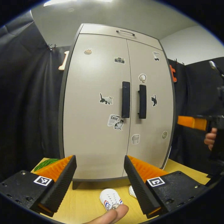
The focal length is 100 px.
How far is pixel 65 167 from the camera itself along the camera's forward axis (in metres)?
0.095

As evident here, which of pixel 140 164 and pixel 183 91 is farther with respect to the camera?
pixel 183 91

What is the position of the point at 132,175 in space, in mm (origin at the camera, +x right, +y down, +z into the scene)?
(27, 84, 92)

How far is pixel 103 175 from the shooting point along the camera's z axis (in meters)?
0.337

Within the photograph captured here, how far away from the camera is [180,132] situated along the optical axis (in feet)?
2.841

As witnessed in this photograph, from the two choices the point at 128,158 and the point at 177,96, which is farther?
the point at 177,96

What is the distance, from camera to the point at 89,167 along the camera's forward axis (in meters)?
0.323

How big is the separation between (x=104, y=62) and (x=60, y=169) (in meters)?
0.387

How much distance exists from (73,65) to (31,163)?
88.4 cm

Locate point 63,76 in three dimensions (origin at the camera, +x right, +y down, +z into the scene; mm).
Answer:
(-168, -147, 302)

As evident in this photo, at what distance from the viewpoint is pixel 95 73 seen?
13.04 inches

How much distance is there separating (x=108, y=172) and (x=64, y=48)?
1.238 meters

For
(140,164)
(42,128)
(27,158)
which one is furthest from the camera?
(42,128)

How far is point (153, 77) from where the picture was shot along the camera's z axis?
0.391 meters

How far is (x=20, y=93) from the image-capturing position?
44.7cm

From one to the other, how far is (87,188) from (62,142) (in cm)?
34.6

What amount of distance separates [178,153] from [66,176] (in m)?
1.225

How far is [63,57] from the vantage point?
766 millimetres

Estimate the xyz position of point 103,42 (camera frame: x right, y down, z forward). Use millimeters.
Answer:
(-28, -358, 340)

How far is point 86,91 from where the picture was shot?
0.323 m

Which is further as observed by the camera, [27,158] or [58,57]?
[58,57]

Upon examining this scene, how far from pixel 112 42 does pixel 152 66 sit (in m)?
0.224

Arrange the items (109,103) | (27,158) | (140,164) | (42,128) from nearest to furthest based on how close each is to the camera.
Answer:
(140,164)
(109,103)
(27,158)
(42,128)
